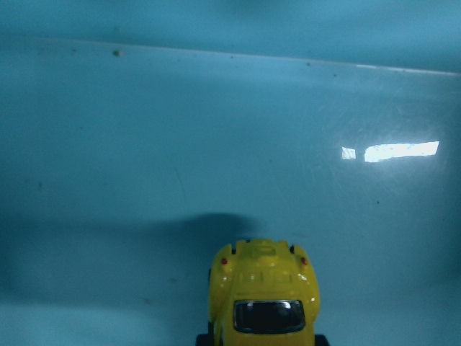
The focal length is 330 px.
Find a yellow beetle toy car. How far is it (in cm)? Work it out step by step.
Pixel: (264, 292)
Edges: (209, 292), (318, 292)
Size in the image = 318 - 209 = 109 px
Real size ≈ 4.2 cm
Distance from the camera = focal length · real size / size in the image = 330 · 4.2 / 109 = 12.7 cm
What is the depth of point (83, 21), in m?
0.144
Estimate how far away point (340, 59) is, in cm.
15.4
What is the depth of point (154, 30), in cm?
14.6
